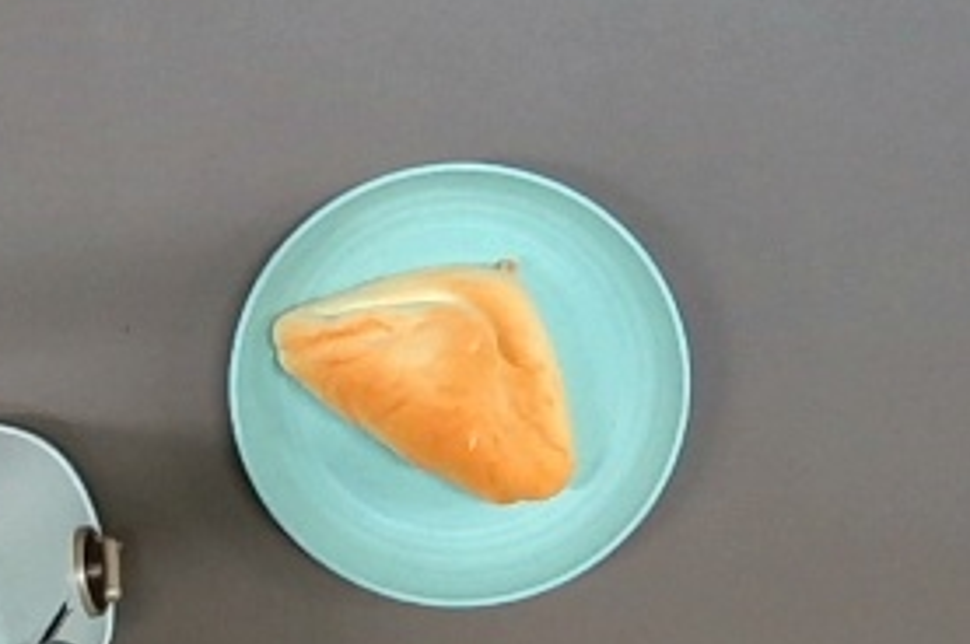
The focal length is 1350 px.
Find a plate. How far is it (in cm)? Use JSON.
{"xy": [383, 523], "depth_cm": 61.7}
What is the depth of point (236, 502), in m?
0.62
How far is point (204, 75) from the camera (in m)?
0.58
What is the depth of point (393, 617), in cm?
63.5
